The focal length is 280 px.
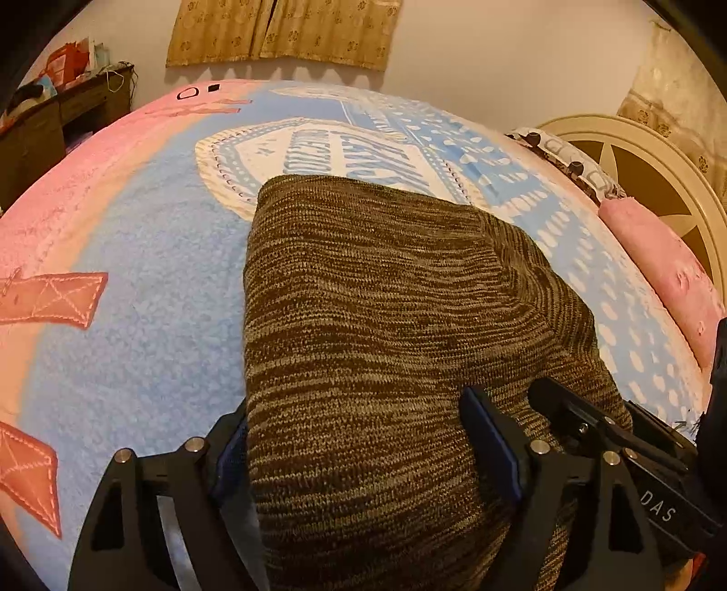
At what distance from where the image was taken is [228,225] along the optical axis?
166 millimetres

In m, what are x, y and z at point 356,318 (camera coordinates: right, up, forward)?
(-0.002, -0.002, 0.097)

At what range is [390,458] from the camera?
7.0cm

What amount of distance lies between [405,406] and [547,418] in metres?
0.075

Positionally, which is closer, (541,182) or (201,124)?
(201,124)

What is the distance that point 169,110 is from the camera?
13.80 inches

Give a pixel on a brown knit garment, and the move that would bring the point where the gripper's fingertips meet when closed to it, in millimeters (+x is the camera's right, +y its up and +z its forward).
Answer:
(373, 328), offset (3, 30, -33)

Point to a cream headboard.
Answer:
(636, 150)

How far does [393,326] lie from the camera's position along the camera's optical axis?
0.102 m

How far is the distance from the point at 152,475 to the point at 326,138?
1.204ft

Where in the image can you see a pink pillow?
(673, 282)

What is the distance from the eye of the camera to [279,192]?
12.9 cm

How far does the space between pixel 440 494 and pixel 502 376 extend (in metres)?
0.059

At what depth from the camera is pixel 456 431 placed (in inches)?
3.40

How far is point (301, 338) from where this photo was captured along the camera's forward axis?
84mm

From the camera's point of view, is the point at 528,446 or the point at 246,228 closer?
the point at 528,446

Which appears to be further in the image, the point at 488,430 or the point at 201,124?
the point at 201,124

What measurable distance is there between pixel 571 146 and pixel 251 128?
1.236 meters

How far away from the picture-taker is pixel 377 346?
0.305ft

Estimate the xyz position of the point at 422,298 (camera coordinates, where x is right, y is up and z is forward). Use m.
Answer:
(0.025, 0.006, 0.116)
